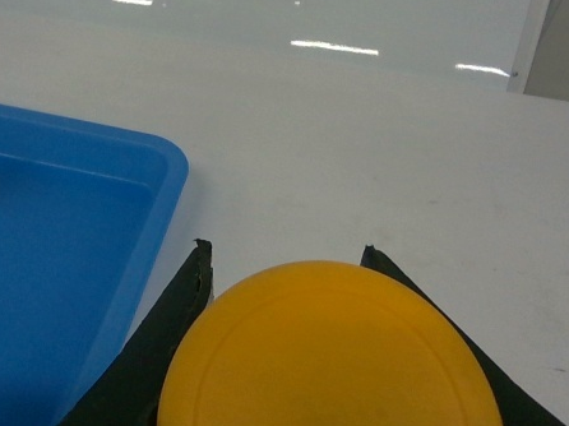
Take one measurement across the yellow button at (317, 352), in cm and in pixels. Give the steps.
Physical size ≈ 3.8 cm
Opposite edges: (177, 352), (470, 352)
Apparent size = 470 - 177 = 293 px
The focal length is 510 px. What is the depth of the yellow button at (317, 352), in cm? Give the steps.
Distance = focal length × physical size / apparent size = 510 × 3.8 / 293 = 6.6 cm
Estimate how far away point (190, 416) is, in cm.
6.0
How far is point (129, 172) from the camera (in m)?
0.365
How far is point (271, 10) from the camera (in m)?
0.563
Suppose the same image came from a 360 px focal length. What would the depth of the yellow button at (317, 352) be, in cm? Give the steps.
Distance = focal length × physical size / apparent size = 360 × 3.8 / 293 = 4.7 cm
